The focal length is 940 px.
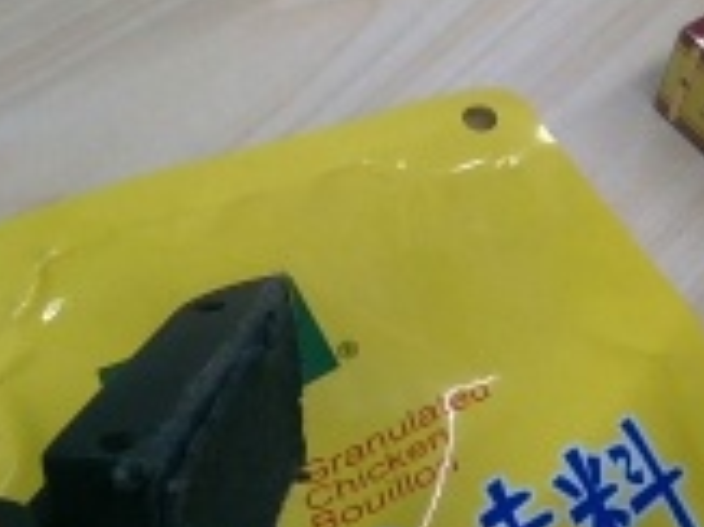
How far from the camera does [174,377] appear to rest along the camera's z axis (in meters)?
0.082

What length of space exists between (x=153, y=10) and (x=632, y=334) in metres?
0.127

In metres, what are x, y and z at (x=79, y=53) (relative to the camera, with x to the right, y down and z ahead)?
(-0.055, -0.043, 0.207)

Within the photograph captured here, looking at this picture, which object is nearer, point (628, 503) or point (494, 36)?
point (628, 503)

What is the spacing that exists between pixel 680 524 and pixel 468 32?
12.2 cm

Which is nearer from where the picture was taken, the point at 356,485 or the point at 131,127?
the point at 356,485

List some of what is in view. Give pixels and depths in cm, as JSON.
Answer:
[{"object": "yellow pouch", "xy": [468, 477], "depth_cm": 13.4}]

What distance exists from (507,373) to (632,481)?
2.5 centimetres

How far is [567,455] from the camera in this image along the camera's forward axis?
13.5 cm

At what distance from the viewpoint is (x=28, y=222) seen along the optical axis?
0.171 metres

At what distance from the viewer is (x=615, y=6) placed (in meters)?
0.213

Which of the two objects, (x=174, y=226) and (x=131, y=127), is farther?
(x=131, y=127)

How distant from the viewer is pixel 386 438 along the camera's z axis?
0.138 meters

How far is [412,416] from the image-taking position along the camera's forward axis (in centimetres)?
14.0

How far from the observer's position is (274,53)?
0.207m

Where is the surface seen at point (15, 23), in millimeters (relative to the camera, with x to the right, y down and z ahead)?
(-69, -50, 212)

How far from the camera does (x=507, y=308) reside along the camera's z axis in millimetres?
153
